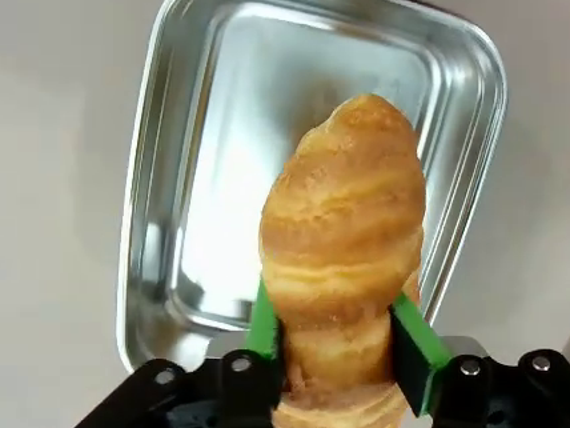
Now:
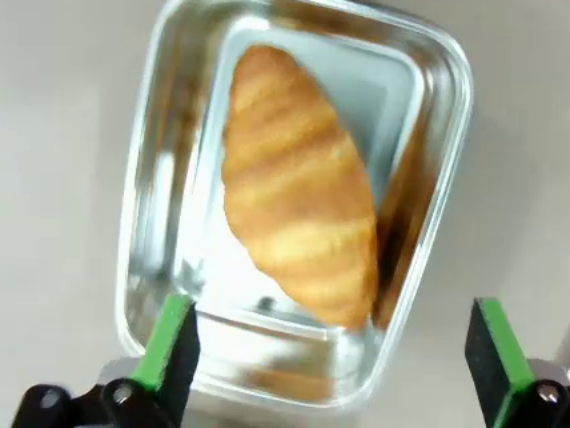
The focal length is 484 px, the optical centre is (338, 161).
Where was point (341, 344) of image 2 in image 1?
hidden
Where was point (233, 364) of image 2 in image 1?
hidden
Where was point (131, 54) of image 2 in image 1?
[116, 43]
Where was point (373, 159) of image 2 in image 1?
hidden
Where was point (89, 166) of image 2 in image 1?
[70, 168]
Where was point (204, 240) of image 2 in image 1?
[201, 247]
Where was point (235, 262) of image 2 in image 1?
[234, 269]
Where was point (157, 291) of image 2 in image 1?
[152, 305]
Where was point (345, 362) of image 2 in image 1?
hidden
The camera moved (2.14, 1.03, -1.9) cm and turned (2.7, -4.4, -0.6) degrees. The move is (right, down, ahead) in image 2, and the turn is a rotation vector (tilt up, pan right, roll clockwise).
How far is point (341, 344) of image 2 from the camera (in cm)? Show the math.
Same point in image 1: hidden, so can't triangulate
Depth ≈ 24.9 cm
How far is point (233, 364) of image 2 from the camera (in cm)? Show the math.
Same point in image 1: hidden, so can't triangulate
Depth ≈ 22.7 cm
